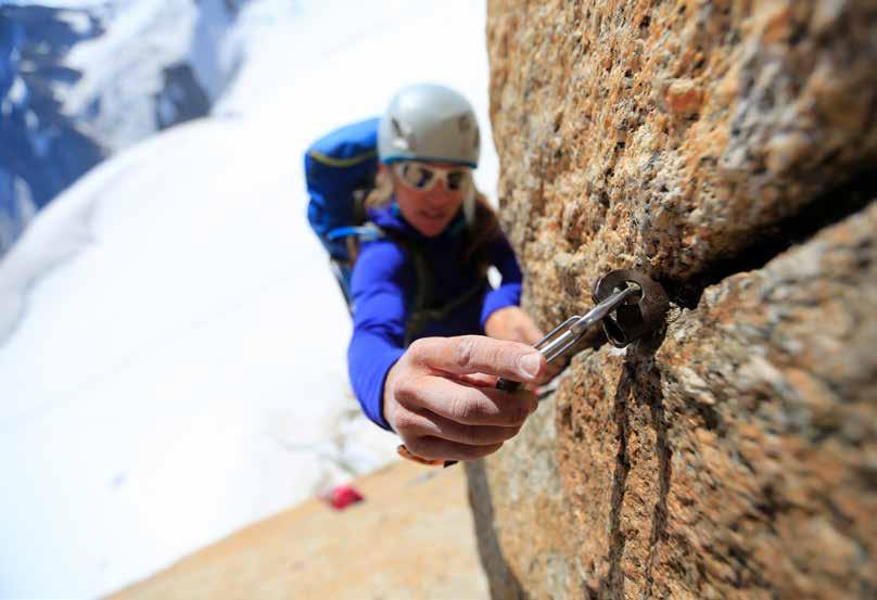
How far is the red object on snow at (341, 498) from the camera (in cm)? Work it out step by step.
Endpoints: (326, 503), (359, 490)
True span ≈ 27.8 cm
Span in pixels = √((359 − 326)² + (503 − 490)²) = 35 px
Focal length ≈ 510 px
Depth = focal length × true span ÷ span in pixels = 510 × 27.8 ÷ 35 = 405.1 cm
